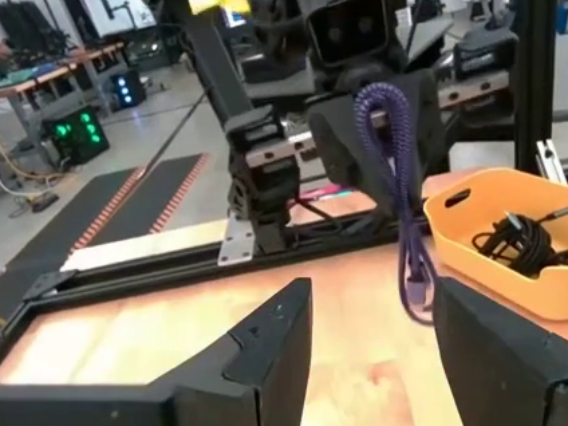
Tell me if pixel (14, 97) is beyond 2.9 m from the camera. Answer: yes
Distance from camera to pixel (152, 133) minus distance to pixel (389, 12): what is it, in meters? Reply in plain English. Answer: Pixel (152, 133) is 4.83 m farther back.
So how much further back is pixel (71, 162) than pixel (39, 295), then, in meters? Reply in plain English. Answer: 4.02 m behind.
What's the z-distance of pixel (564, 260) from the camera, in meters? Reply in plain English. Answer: Around 0.43 m.
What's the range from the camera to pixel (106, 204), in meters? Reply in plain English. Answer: Approximately 3.47 m.
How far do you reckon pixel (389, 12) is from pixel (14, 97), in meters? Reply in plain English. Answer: ~5.12 m
